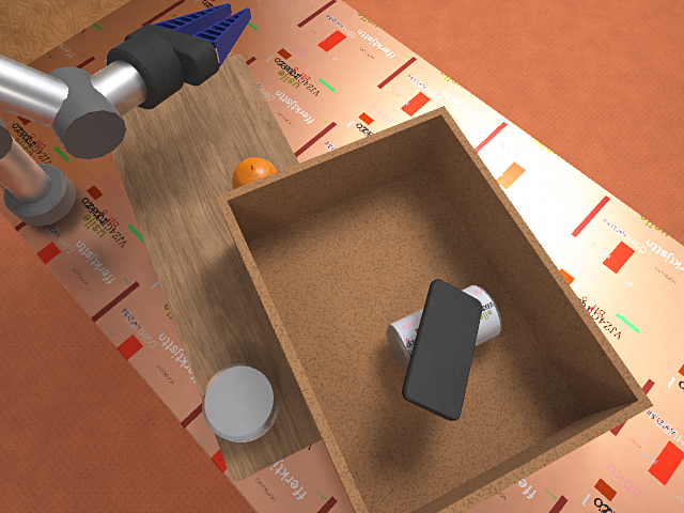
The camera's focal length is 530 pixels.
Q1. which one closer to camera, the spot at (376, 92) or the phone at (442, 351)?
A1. the phone at (442, 351)

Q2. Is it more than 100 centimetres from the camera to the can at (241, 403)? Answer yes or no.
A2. no

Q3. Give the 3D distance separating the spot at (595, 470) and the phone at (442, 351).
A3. approximately 23.7 centimetres

